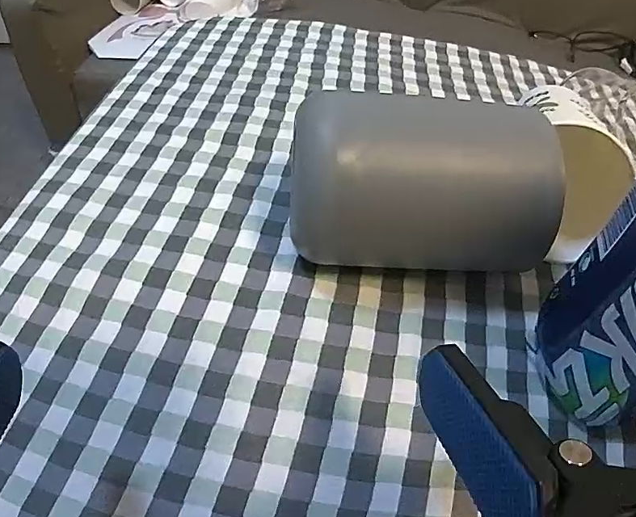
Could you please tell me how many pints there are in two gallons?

There are 16 pints in two gallons.

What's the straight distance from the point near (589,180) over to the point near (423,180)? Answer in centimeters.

9.5 centimetres.

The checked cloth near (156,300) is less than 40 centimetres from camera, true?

Yep.

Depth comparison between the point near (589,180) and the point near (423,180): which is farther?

The point near (589,180).

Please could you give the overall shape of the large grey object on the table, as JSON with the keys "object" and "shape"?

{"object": "large grey object", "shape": "cylinder with rounded edges"}

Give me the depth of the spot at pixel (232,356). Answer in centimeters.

17.7 centimetres.

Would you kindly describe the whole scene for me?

A table covered with a patterned cloth holds a smooth grey object, with a pale tub-like container and a blue can at the right. Parts of a gripper with blue pads reach in from the edges of the view. Behind the table there is a dark sofa with some items and a cable on it.

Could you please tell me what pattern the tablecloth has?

The tablecloth has a checked pattern of dark, white and pale green squares.

